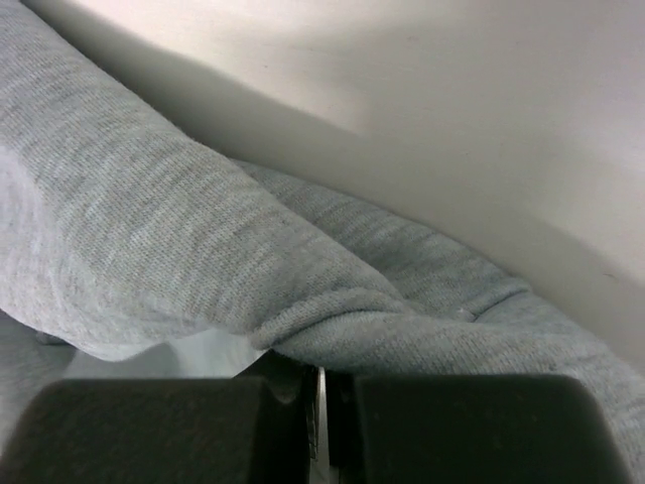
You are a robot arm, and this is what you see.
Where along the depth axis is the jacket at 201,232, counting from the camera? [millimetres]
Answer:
The jacket at 201,232 sits about 99 millimetres away.
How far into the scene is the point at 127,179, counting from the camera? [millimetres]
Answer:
The depth is 103 millimetres.
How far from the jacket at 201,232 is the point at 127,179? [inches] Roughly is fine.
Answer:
Best guess: 1 inch.
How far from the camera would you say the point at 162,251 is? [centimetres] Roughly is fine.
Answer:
That's 10 centimetres.
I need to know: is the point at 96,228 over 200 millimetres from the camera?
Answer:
No.
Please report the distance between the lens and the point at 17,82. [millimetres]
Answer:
That's 111 millimetres.
